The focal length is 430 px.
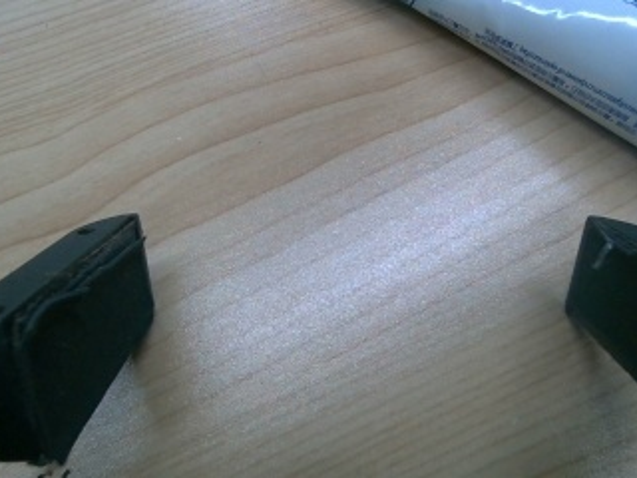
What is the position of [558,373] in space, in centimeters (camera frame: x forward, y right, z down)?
(9.3, 5.3, 3.0)

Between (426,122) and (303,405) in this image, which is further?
(426,122)

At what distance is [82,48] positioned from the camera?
129 mm

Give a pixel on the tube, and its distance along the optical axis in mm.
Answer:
[608, 68], 101 mm

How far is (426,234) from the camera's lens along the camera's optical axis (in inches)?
4.17

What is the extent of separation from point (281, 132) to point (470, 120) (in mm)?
52

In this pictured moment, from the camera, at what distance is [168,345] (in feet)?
0.318

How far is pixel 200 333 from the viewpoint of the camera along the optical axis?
0.321 feet

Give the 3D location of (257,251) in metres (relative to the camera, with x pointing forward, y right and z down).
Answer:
(0.105, -0.014, 0.003)

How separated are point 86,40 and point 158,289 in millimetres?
83

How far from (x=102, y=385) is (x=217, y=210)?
0.161ft

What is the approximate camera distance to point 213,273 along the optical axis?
4.05 inches

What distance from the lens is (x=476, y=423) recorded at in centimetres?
9.0

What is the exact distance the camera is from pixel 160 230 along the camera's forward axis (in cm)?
10.7

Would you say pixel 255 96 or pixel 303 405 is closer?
pixel 303 405

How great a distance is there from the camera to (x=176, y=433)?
9.0 cm

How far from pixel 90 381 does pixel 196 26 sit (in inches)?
4.23

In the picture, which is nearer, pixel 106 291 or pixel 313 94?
pixel 106 291
